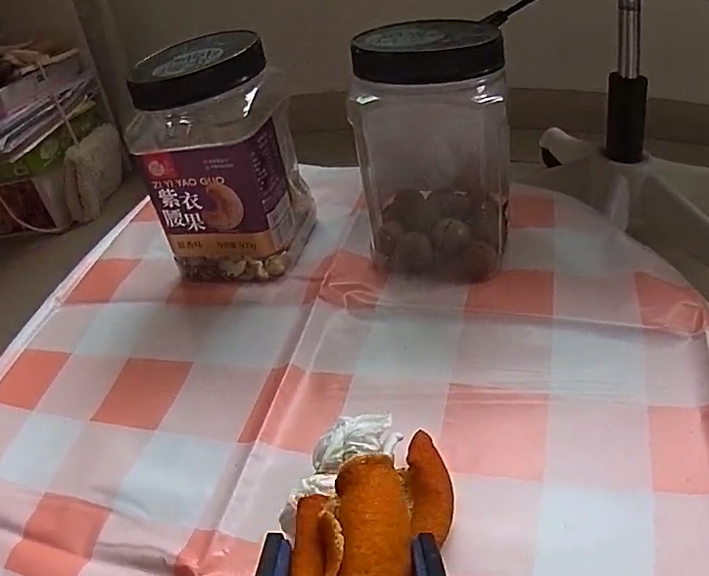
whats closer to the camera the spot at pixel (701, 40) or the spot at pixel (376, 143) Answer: spot at pixel (376, 143)
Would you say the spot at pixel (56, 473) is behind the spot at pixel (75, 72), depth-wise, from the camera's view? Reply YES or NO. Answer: NO
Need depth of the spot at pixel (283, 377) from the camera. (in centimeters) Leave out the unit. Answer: 34.9
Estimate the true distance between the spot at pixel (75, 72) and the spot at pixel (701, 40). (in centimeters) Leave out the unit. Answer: 128.8
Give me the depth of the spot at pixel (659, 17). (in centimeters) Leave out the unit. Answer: 99.7
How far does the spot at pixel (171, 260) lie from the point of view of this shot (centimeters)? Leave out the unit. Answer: 48.3
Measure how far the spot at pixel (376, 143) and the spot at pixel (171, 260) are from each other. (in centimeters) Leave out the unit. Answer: 21.2
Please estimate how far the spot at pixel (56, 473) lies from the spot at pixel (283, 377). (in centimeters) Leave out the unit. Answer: 15.3
